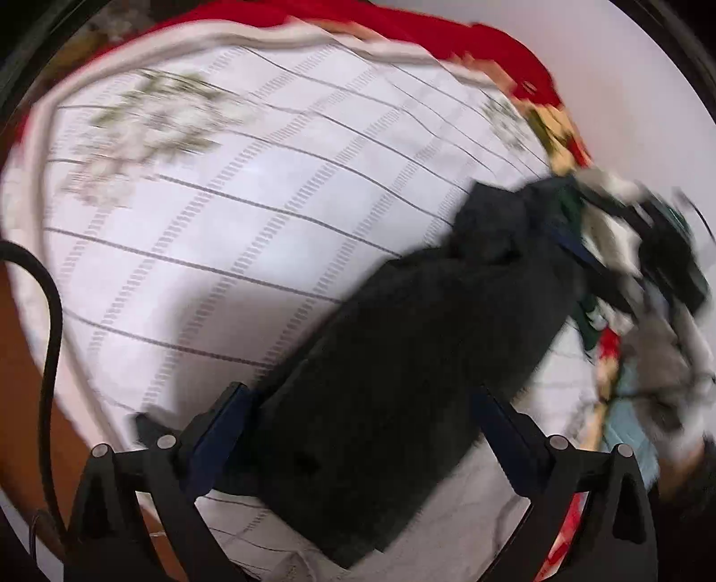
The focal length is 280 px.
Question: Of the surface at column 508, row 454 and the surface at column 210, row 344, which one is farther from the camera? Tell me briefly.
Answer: The surface at column 210, row 344 is the farther one.

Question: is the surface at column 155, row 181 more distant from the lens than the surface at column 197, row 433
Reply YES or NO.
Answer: YES

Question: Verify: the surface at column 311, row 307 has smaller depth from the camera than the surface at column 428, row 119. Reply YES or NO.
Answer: YES

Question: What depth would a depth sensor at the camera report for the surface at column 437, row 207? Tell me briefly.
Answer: Approximately 24 cm.

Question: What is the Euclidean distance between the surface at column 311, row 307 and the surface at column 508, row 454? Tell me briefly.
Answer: 15 cm or so.

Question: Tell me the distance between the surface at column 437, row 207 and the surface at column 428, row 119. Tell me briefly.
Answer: Somewhere around 12 cm.

